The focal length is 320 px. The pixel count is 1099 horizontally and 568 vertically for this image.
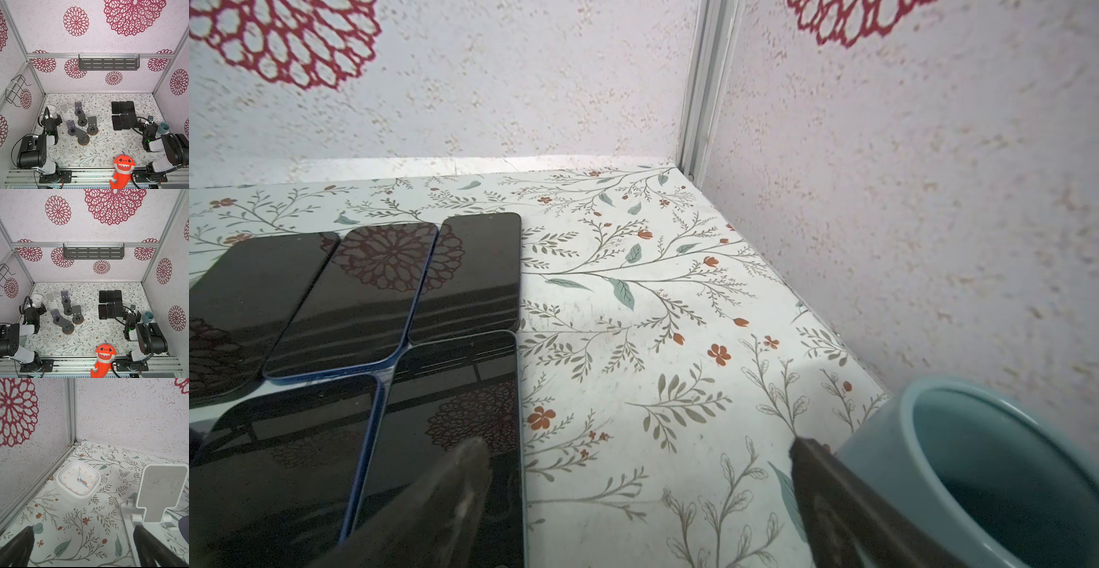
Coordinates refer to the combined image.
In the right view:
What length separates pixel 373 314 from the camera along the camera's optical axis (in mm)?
227

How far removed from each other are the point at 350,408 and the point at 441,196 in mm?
252

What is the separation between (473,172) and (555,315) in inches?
12.18

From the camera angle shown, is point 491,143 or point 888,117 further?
point 491,143

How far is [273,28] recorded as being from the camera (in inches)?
12.70

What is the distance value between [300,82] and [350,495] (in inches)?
17.02

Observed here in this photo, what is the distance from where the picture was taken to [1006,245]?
0.655ft

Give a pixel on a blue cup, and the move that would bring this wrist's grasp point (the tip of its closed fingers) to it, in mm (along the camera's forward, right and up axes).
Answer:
(977, 467), offset (59, 164, -35)

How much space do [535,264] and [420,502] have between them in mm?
236

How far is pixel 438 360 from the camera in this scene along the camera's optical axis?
20.5 centimetres

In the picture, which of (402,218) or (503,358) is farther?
(402,218)

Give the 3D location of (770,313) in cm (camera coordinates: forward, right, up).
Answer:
(27.5, 11.3, -2.9)

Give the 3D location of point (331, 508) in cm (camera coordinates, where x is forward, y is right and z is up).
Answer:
(14.5, -14.1, -9.9)

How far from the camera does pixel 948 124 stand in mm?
217

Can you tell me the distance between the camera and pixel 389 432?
172mm

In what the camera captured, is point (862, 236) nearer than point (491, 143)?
Yes

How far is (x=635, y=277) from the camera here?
29.4 centimetres

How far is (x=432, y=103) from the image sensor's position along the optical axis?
40.2 centimetres
